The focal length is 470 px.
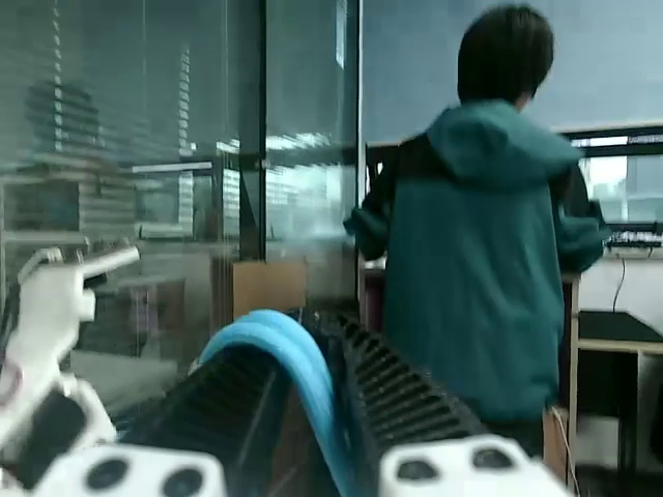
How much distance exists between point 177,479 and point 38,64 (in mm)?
1028

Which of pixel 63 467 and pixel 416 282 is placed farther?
pixel 416 282

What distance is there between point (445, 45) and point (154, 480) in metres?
2.663

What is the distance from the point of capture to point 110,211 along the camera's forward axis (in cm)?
103.3

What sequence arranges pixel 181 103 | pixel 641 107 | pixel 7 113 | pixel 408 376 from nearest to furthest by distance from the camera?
pixel 408 376, pixel 7 113, pixel 181 103, pixel 641 107

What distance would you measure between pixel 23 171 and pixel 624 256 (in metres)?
2.141

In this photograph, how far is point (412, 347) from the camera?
0.983 m

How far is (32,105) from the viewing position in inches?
33.91

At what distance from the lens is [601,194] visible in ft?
6.786

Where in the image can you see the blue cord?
[295,357]

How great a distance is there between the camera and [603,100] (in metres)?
2.063

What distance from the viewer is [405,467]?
0.247ft

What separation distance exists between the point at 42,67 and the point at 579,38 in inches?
83.30

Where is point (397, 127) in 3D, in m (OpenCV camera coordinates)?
(0.295, -0.656, 2.529)

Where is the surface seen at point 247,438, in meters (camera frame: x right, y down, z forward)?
(-0.017, 0.035, 0.086)

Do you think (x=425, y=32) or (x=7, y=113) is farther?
(x=425, y=32)

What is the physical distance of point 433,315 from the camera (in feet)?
3.132

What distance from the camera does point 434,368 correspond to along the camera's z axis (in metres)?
0.948
